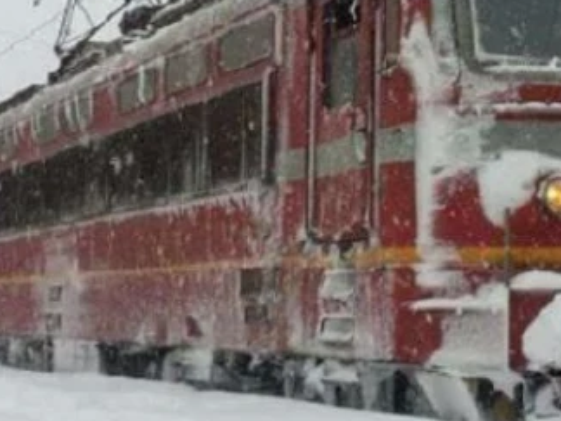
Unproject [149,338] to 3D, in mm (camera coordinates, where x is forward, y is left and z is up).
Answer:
(10753, 1011, -992)

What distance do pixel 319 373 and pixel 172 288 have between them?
6.84 ft

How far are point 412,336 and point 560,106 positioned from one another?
1449 millimetres

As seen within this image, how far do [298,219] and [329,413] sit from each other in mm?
1726

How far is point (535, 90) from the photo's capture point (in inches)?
286

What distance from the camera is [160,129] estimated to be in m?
10.7

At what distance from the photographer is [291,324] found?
8.46m

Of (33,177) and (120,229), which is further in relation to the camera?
(33,177)

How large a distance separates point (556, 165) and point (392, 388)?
1654 millimetres

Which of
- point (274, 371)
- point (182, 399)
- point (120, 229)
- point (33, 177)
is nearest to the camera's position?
point (182, 399)

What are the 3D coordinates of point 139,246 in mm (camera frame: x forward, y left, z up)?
(11026, 1123, -288)

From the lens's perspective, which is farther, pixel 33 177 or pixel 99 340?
pixel 33 177

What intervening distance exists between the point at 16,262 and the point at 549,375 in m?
9.17

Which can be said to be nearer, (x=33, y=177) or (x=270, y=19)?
(x=270, y=19)

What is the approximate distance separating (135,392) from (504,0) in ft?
10.8

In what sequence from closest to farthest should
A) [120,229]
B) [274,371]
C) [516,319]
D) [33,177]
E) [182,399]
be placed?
[516,319]
[182,399]
[274,371]
[120,229]
[33,177]

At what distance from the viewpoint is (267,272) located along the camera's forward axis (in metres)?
8.77

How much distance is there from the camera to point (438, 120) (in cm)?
725

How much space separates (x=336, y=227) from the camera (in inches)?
314

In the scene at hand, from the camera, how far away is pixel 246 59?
30.4ft

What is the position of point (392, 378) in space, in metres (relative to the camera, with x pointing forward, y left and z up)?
(7.84, -0.64, -0.96)

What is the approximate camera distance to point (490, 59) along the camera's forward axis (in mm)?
7352

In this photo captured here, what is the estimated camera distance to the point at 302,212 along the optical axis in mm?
8396
